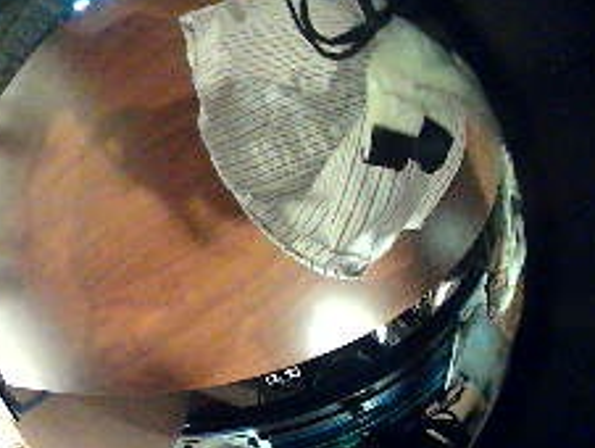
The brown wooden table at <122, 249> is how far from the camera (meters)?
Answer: Roughly 0.12 m.
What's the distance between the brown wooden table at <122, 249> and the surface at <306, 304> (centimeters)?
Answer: Close to 16 cm.
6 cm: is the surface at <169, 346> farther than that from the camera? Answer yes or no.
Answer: Yes
